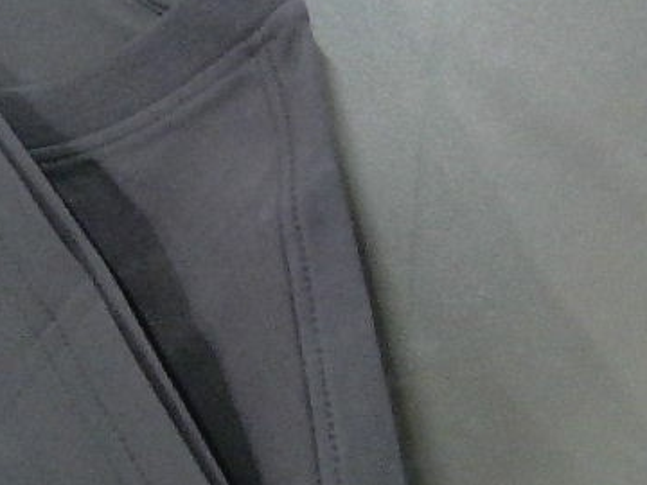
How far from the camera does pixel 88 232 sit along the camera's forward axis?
0.207 m

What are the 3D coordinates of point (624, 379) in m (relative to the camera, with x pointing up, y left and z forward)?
(-0.031, -0.067, 0.189)

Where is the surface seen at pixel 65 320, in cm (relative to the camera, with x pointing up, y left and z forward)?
(-2.0, 6.5, 20.7)

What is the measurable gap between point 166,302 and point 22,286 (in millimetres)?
39

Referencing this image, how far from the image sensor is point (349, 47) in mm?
200

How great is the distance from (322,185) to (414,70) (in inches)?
1.36

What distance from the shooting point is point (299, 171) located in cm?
19.8

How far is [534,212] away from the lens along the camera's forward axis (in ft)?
0.633

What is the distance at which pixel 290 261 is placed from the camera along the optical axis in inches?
7.73

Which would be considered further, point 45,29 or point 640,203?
point 45,29

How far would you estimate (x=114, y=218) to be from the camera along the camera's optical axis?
0.207 meters

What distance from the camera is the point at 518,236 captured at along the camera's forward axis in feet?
0.634

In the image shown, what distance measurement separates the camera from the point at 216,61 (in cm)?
20.2

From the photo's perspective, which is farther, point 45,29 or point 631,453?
point 45,29

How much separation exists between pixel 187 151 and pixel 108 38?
0.036m

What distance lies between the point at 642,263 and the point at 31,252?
147 mm

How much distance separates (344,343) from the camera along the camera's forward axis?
19.1 cm

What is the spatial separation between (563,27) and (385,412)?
0.096 metres

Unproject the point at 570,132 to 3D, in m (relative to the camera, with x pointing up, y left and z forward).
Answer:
(0.025, -0.056, 0.193)

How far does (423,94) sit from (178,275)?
73mm
